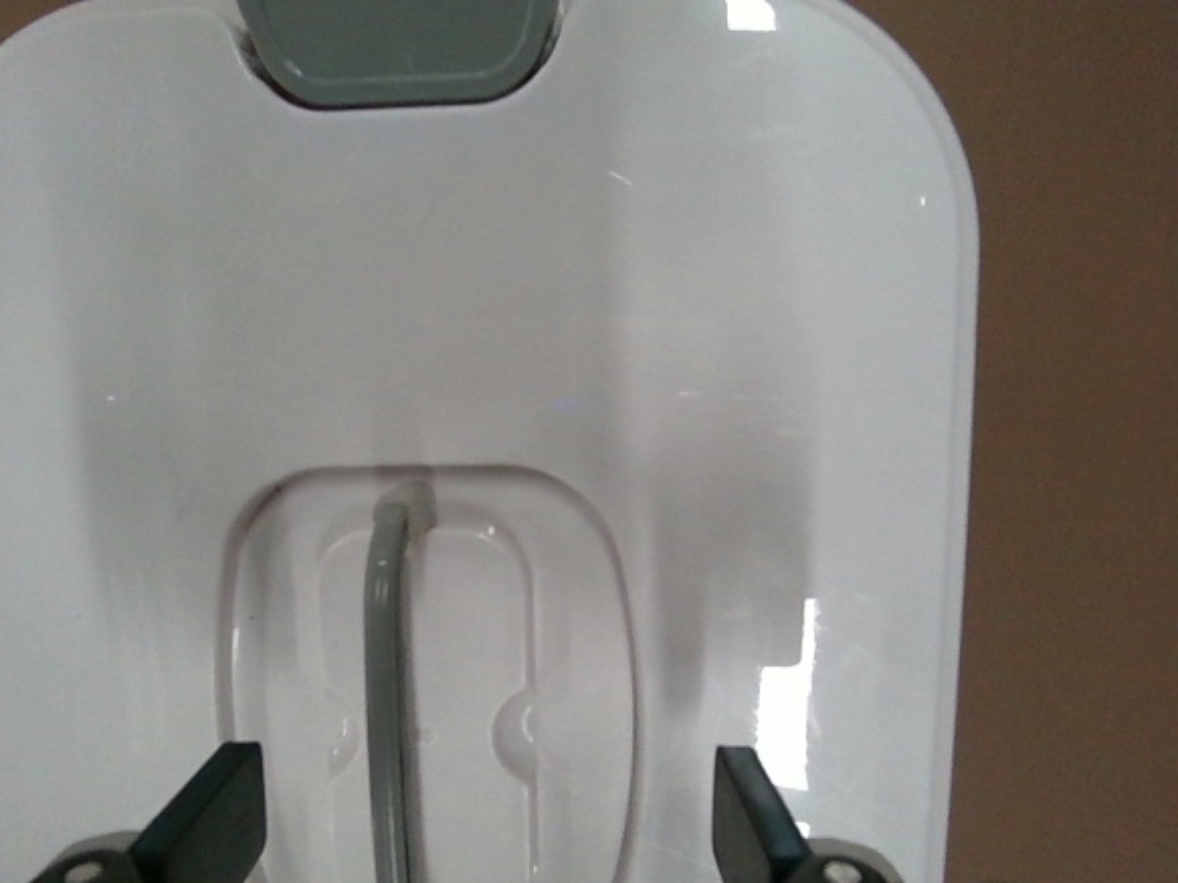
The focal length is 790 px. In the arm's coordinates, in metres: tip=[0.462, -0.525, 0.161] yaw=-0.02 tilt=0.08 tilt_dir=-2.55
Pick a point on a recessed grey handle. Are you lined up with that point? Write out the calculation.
Recessed grey handle: at (388, 726)
Going straight down, the gripper lands at: (496, 759)
Gap right in the image ~ -0.023 m
Gap up in the image ~ 0.010 m
Image right, in the arm's axes = (cos(yaw), sin(yaw)) = (cos(-0.02), sin(-0.02)) = (1.000, -0.020)
Image up, in the arm's axes = (-sin(yaw), cos(yaw)) = (0.020, 1.000)
Move = gap right * image right + gap up * image up = -0.023 * (1.000, -0.020) + 0.010 * (0.020, 1.000) = (-0.023, 0.010) m
New position = tip + move = (0.462, -0.525) + (-0.023, 0.010) = (0.439, -0.515) m
Distance to move = sqrt((-0.023)**2 + 0.010**2) = 0.025 m
Lined up (within 0.02 m)? 0.025 >= 0.02, so no
